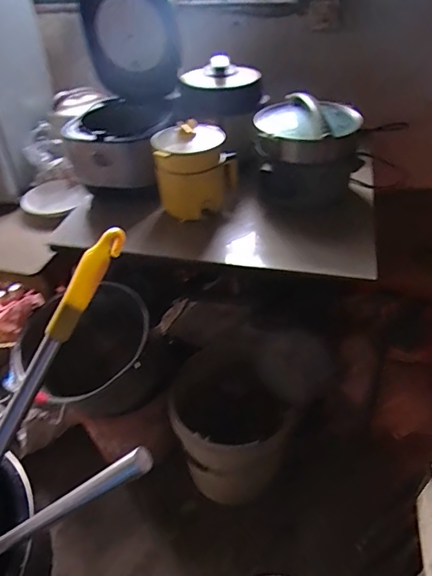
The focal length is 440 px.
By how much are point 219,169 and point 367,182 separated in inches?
17.98

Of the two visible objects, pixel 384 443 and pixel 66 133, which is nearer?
pixel 66 133

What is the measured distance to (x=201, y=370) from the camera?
1.29 meters

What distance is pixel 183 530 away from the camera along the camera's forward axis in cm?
125.9

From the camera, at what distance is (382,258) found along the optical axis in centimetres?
142.9

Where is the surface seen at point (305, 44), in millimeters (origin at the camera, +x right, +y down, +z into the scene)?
(294, -796, 1432)

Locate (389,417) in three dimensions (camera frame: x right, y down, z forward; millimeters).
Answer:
(548, 409, 1385)

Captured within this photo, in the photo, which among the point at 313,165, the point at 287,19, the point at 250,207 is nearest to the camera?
the point at 313,165

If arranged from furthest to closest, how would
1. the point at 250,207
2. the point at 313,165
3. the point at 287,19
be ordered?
1. the point at 287,19
2. the point at 250,207
3. the point at 313,165

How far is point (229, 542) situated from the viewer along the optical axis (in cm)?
118.6

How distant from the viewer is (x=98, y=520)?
4.190 feet

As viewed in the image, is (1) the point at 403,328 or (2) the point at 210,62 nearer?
(2) the point at 210,62

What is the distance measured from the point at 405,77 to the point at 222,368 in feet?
3.35

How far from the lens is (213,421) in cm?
136.2

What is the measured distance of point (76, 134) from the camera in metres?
1.14

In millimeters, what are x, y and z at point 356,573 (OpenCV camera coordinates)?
(362, 738, 1129)

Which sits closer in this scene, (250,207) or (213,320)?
(250,207)

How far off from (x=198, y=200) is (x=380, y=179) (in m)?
0.70

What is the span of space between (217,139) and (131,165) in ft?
0.78

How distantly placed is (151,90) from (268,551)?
51.10 inches

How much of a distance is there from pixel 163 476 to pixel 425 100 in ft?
4.55

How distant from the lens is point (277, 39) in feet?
4.57

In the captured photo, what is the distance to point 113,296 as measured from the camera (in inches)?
46.19
